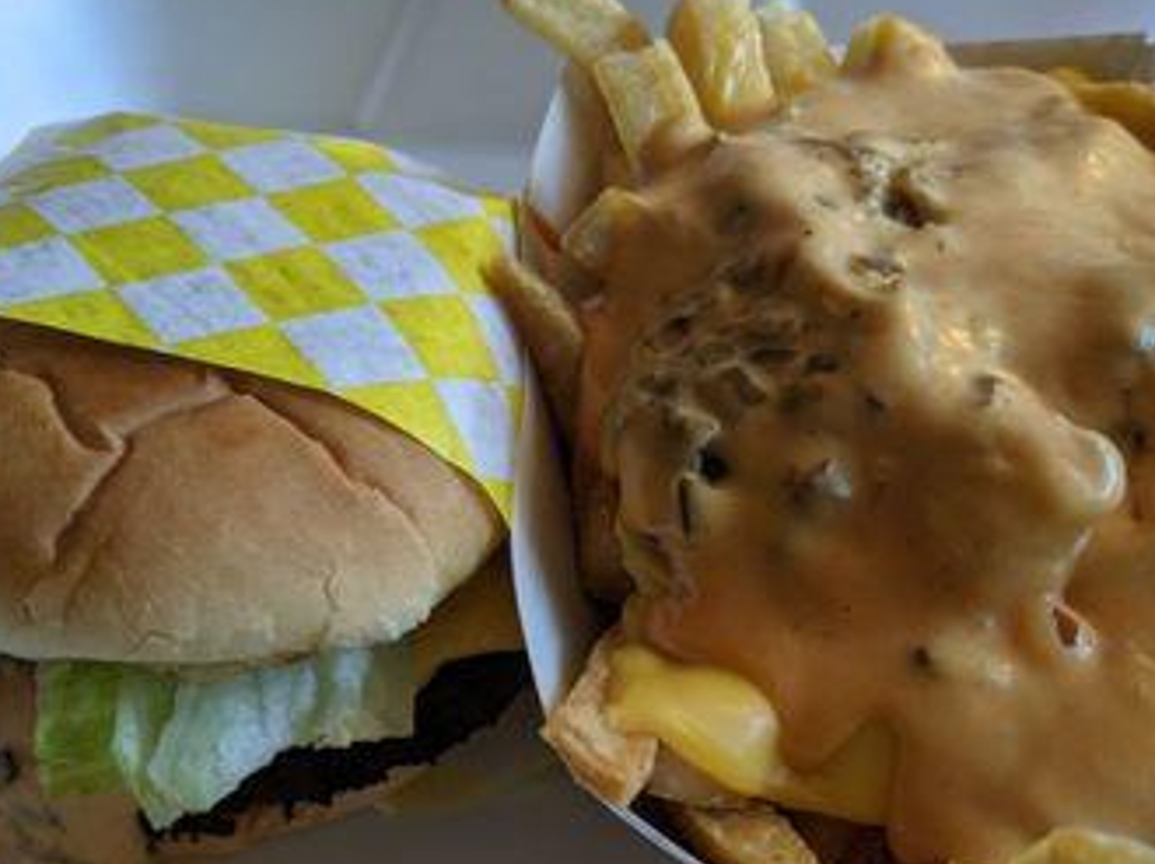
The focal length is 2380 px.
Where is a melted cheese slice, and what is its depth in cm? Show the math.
Location: (743, 736)
Endpoints: (610, 676), (887, 802)
Size in pixels = √((887 − 610)² + (802 − 676)²) = 304 px
True size ≈ 4.1 cm
Depth = focal length × true size / size in pixels = 2380 × 4.1 / 304 = 32.1 cm
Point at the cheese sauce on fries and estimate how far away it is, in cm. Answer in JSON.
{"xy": [992, 466], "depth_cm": 31.9}
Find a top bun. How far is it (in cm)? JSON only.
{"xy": [124, 498], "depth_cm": 33.5}
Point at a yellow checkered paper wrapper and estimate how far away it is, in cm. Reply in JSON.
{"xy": [250, 267], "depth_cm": 36.0}
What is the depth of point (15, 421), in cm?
34.0
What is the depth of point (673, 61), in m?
0.392
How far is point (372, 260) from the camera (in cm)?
37.0
